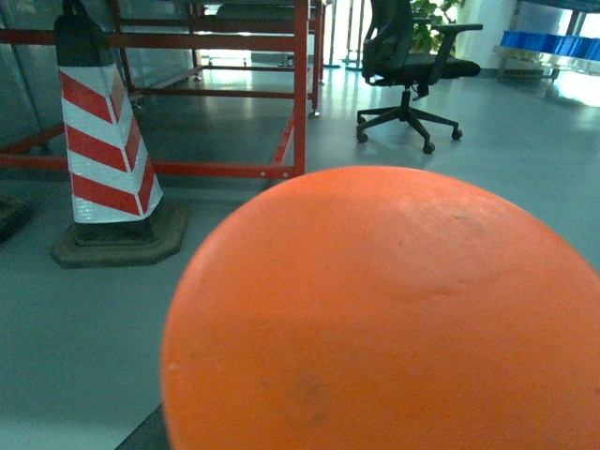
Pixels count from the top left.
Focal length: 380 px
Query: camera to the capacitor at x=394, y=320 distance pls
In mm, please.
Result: 67
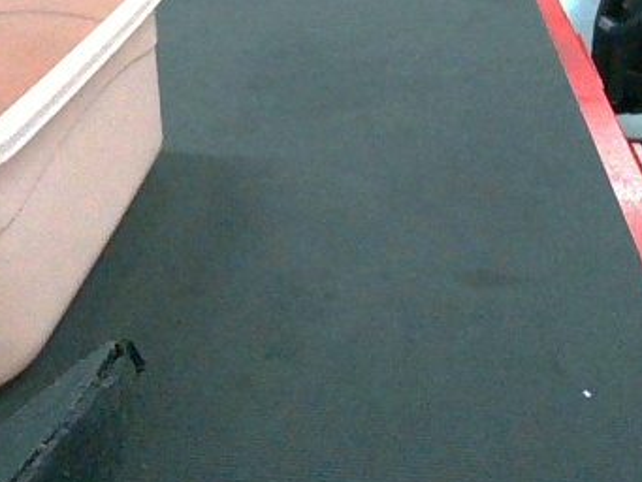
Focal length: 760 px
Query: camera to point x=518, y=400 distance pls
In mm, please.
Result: 384
